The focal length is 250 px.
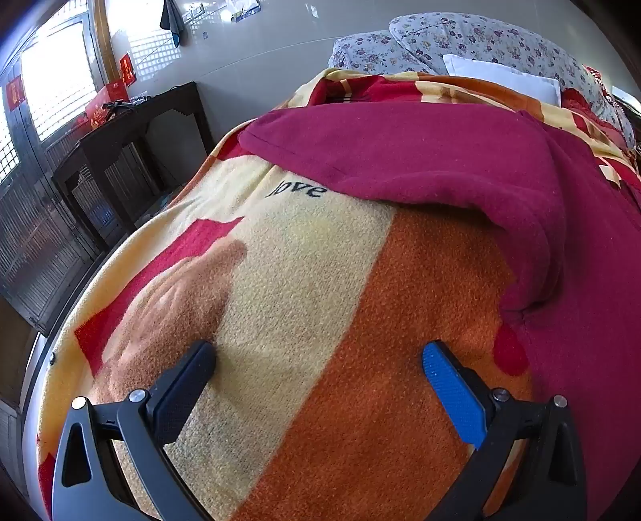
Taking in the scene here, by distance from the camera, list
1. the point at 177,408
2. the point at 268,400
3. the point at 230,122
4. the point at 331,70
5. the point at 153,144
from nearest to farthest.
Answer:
the point at 177,408 < the point at 268,400 < the point at 331,70 < the point at 230,122 < the point at 153,144

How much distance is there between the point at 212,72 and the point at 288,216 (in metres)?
1.541

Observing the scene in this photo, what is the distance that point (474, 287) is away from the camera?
11.1 centimetres

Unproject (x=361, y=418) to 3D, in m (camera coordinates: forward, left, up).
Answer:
(0.083, -0.017, -0.059)

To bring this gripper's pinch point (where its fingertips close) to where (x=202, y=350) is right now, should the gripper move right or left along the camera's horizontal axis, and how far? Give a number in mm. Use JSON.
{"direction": "left", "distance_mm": 49}

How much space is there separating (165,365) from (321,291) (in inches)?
3.38

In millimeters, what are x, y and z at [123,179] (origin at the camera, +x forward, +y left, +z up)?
(1447, 1598, 737)

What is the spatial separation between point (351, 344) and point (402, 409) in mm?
36

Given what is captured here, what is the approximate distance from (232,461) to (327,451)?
39mm

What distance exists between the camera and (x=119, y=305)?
14.6 centimetres

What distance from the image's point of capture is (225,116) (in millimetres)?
1234

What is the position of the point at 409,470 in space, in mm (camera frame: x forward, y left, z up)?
(68, -36, -79)

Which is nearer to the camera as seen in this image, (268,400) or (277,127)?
(268,400)

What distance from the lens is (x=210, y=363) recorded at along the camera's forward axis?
95 millimetres

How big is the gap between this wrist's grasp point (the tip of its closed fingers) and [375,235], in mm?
63

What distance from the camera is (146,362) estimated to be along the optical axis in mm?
97

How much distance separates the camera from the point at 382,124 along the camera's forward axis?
0.586 ft

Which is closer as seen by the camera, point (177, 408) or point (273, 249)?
point (177, 408)

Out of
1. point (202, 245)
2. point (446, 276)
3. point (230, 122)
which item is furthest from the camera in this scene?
point (230, 122)

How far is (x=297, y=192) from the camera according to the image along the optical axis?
0.167 meters

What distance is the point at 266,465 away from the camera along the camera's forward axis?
7.3 cm

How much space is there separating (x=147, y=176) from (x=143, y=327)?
2.232 meters

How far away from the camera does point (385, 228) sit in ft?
0.449

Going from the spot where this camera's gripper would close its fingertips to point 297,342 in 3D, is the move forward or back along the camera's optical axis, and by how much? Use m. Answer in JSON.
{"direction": "back", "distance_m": 0.028}

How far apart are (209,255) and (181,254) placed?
5.5 centimetres

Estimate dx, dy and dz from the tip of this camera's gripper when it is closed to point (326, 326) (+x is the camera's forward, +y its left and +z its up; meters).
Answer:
(-0.025, -0.004, 0.010)

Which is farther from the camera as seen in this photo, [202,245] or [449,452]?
[202,245]
